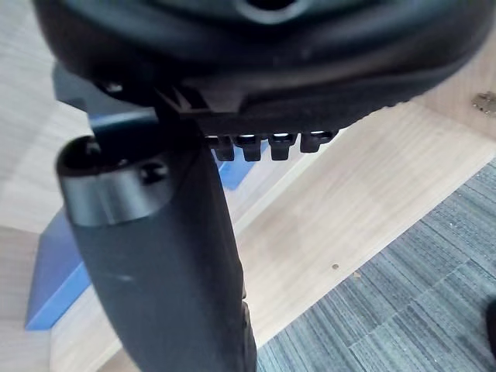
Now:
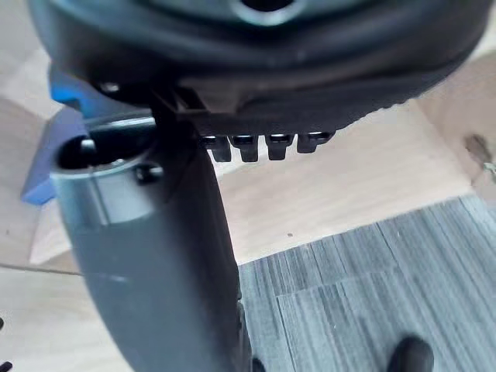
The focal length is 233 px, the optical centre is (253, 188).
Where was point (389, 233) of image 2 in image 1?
[440, 226]
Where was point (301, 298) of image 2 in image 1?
[378, 339]
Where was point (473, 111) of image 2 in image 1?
[473, 71]
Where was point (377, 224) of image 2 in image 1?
[422, 222]
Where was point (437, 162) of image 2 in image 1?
[452, 136]
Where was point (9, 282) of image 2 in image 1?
out of view
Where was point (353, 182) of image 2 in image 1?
[376, 187]
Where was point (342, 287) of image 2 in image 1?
[419, 306]
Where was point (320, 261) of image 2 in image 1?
[381, 285]
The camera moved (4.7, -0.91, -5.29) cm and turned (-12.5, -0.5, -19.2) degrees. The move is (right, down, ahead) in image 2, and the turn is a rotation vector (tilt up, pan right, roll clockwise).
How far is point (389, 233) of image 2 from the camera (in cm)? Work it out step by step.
In image 1: (440, 226)
Lens distortion: small
Without the rotation = (440, 226) rotated by (12.5, 0.5, 19.2) degrees = (422, 234)
Shift in x = 422 − 389 = 33 px
Pixels from centre = 422 − 253 = 169 px
Depth = (focal length × move right − pixels from centre × move ahead) ÷ shift = (233 × 4.7 − 169 × (-5.29)) ÷ 33 = (1095.1 − (-894.01)) ÷ 33 = 1989.11 ÷ 33 = 60.3 cm
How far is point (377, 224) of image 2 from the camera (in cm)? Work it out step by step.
In image 1: (422, 222)
Lens distortion: small
Without the rotation = (422, 222) rotated by (12.5, 0.5, 19.2) degrees = (408, 224)
Shift in x = 408 − 377 = 31 px
Pixels from centre = 408 − 253 = 155 px
Depth = (focal length × move right − pixels from centre × move ahead) ÷ shift = (233 × 4.7 − 155 × (-5.29)) ÷ 31 = (1095.1 − (-819.95)) ÷ 31 = 1915.05 ÷ 31 = 61.8 cm
